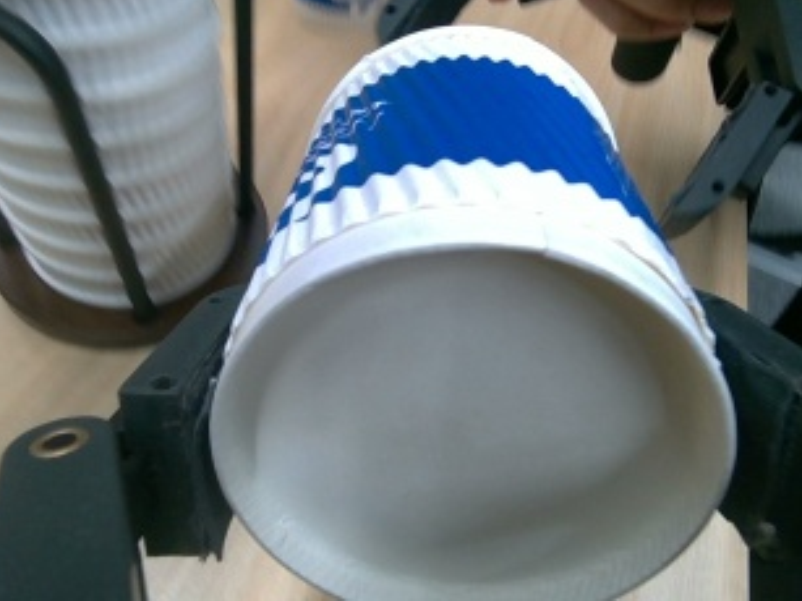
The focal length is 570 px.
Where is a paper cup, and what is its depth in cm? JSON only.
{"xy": [471, 432], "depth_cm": 7.1}
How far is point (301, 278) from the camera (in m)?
0.060
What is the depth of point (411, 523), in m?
0.077
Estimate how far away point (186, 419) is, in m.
0.070
